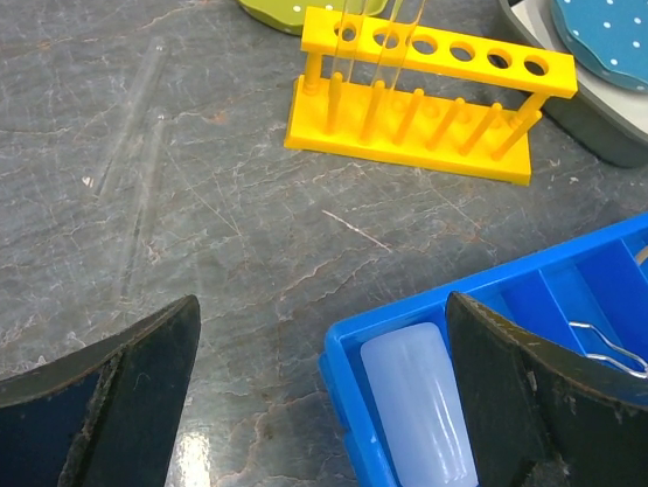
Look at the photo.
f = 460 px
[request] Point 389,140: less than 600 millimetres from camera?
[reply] Yes.
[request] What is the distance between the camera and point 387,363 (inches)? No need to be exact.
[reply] Somewhere near 12 inches.
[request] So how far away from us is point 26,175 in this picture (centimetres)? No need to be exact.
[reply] 38 centimetres, roughly.
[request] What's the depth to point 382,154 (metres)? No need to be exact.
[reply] Close to 0.42 metres.
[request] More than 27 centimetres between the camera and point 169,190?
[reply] Yes.
